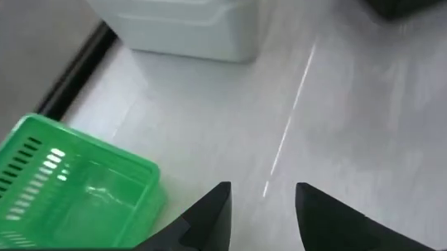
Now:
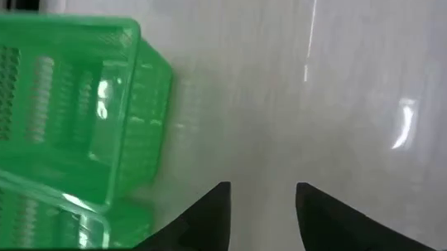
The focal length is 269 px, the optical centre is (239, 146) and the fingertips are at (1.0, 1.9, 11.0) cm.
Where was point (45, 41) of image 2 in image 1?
[67, 139]
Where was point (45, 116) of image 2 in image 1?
[33, 197]
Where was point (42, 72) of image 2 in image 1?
[50, 160]
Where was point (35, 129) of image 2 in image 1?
[17, 207]
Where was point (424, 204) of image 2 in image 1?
out of view
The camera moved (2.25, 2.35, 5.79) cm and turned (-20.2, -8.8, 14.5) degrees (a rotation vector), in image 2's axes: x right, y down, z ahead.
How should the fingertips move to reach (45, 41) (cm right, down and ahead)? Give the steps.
In image 1: (67, 139)
Lens distortion: small
With the camera's turn undone = (67, 139) rotated by (20.2, 8.8, -14.5) degrees = (106, 83)
Shift in x = 106 - 45 = 61 px
Pixels from centre = 106 - 239 = -133 px
Depth = (focal length * move right - pixels from centre * move ahead) / shift = (269 * 2.25 - (-133) * 5.79) / 61 = (605.25 - (-770.07)) / 61 = 1375.32 / 61 = 22.5 cm
Right of the camera: about -16.4 cm
Down from the camera: about -9.0 cm
Offset = (right, down, depth) - fingertips = (-16.4, -9.0, 22.5) - (1.0, 1.9, 11.0) = (-17.4, -10.9, 11.5) cm
Between the fingers? no
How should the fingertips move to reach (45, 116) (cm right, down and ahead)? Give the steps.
In image 1: (33, 197)
Lens distortion: small
With the camera's turn undone = (33, 197) rotated by (20.2, 8.8, -14.5) degrees = (102, 141)
Shift in x = 102 - 45 = 57 px
Pixels from centre = 102 - 239 = -137 px
Depth = (focal length * move right - pixels from centre * move ahead) / shift = (269 * 2.25 - (-137) * 5.79) / 57 = (605.25 - (-793.23)) / 57 = 1398.48 / 57 = 24.5 cm
Right of the camera: about -17.9 cm
Down from the camera: about -2.8 cm
Offset = (right, down, depth) - fingertips = (-17.9, -2.8, 24.5) - (1.0, 1.9, 11.0) = (-18.9, -4.7, 13.5) cm
Between the fingers? no
